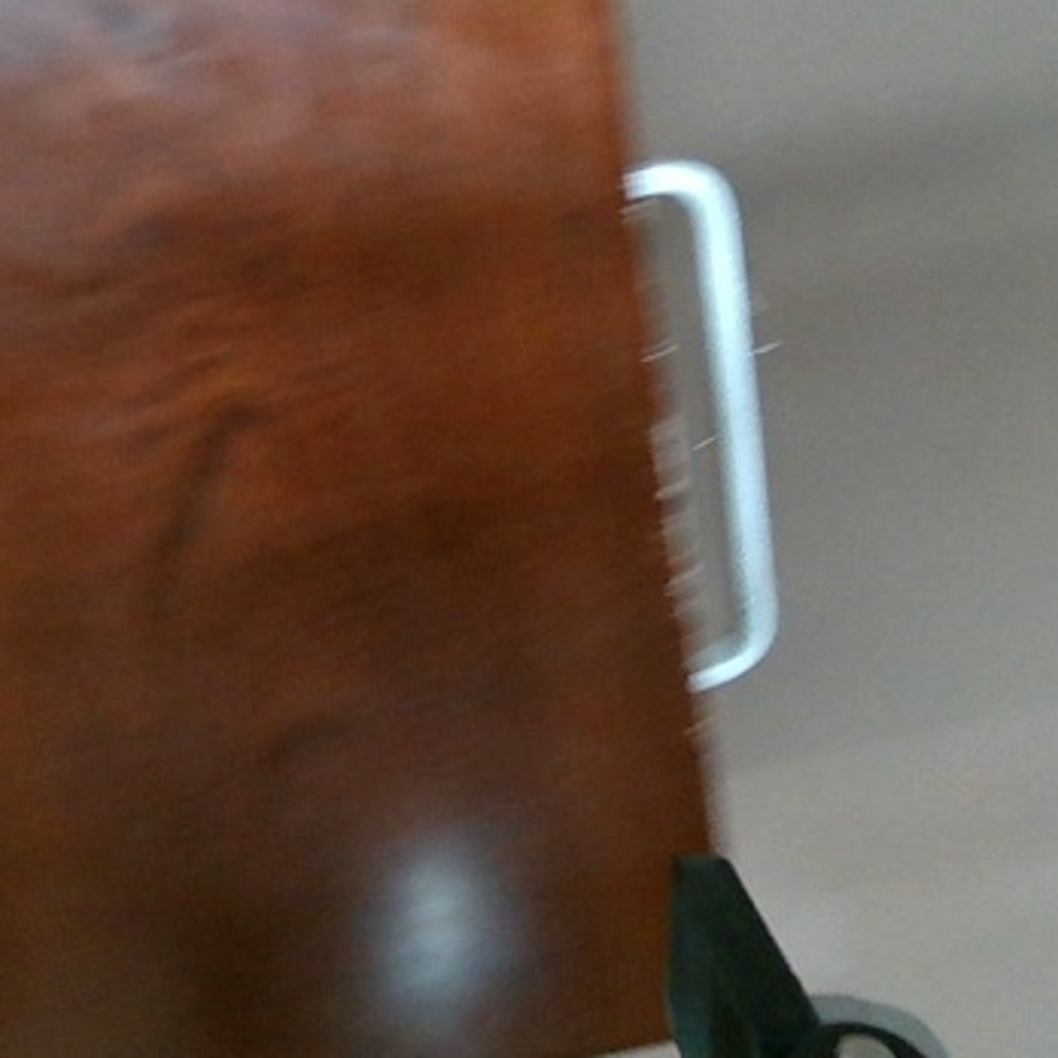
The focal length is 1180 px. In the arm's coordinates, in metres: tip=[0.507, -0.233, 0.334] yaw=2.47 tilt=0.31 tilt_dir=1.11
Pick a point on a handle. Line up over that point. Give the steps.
Handle: pixel (688, 196)
Where the gripper would land: (318, 503)
Offset right in the picture ≈ 0.149 m
Offset up in the picture ≈ 0.031 m
Picture right, in the arm's axes = (cos(yaw), sin(yaw)) = (cos(2.47), sin(2.47)) = (-0.783, 0.622)
Picture up, in the arm's axes = (-sin(yaw), cos(yaw)) = (-0.622, -0.783)
Move = offset right · picture right + offset up · picture up = 0.149 · (-0.783, 0.622) + 0.031 · (-0.622, -0.783) = (-0.136, 0.068) m
Target = tip + move = (0.507, -0.233) + (-0.136, 0.068) = (0.371, -0.165) m
Distance to move = √((-0.136)² + 0.068²) = 0.152 m
Already lined up (within 0.02 m)? 0.152 ≥ 0.02, so no
